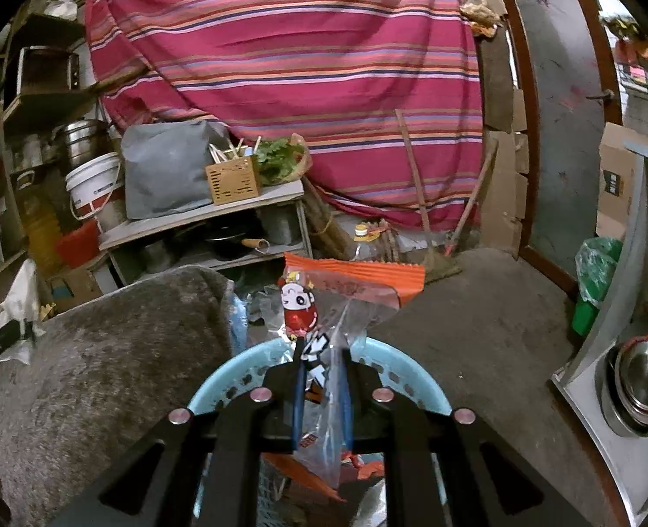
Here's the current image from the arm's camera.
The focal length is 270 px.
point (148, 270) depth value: 35.6in
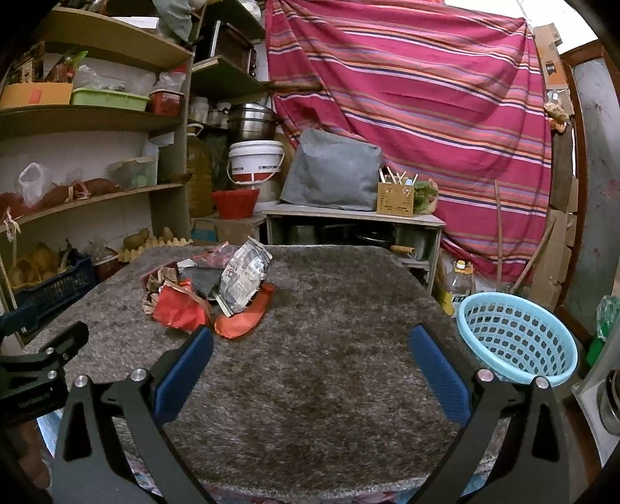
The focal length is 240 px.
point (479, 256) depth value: 47.3in
